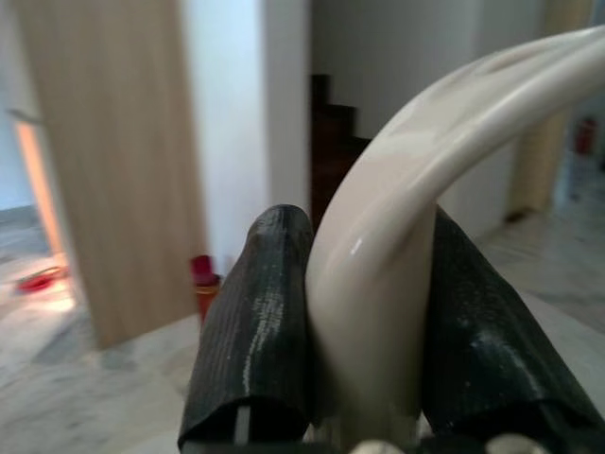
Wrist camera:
[INFO] distance camera to the spot at (274, 81) (mm): 930
[INFO] the spot at (517, 432) camera distance (mm): 80
[INFO] range the spot at (285, 124) to the spot at (517, 432) (mm): 943
[INFO] more distant: the spot at (316, 314) or the spot at (541, 114): spot at (541, 114)
[INFO] closer: the spot at (285, 124) or the spot at (560, 419): spot at (560, 419)
[INFO] distance camera to the spot at (293, 83) (mm): 958
[INFO] true distance the spot at (541, 114) to the spot at (274, 81) (mm): 910
